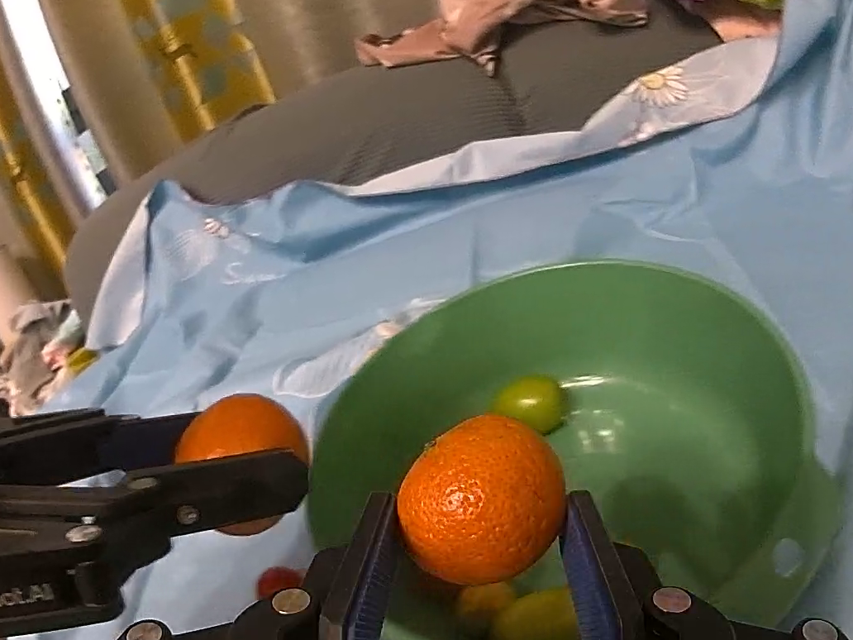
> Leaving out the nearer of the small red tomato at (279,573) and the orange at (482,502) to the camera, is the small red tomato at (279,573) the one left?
yes
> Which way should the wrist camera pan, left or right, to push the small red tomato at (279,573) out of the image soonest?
right
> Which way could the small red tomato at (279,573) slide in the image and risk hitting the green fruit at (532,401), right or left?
right
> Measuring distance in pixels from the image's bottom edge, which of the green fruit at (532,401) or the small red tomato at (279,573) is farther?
the green fruit
